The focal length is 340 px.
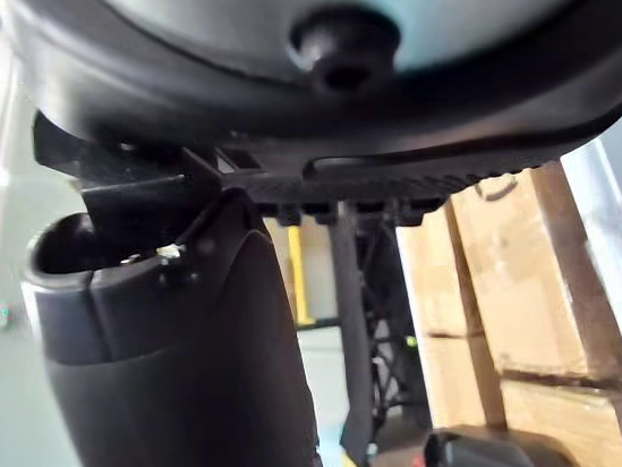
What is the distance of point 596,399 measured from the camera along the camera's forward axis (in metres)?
0.27

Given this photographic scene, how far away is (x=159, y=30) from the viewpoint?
4.7cm

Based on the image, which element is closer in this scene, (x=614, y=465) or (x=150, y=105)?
(x=150, y=105)

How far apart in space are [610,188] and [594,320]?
11.0cm

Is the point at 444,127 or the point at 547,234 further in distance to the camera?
the point at 547,234

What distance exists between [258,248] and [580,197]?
325 mm

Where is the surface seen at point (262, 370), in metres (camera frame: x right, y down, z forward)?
(-0.009, 0.026, 0.065)

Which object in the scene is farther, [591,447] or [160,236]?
[591,447]

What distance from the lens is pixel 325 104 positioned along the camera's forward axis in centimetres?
5.3

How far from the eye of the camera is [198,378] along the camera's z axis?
0.05 m

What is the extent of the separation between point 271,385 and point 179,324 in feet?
0.08

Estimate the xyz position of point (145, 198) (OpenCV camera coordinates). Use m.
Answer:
(-0.029, -0.006, 0.060)

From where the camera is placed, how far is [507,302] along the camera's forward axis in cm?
36.6

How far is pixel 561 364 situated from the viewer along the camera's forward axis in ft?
0.98

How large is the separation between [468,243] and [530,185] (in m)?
0.11

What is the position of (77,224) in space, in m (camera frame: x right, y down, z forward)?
(-0.043, -0.002, 0.063)

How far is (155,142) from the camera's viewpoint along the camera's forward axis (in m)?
0.06

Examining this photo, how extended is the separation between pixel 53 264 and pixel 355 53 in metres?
0.06

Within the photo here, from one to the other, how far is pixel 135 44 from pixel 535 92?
0.06 metres

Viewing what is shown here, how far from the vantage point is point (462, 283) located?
17.58 inches

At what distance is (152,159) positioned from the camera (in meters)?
0.06
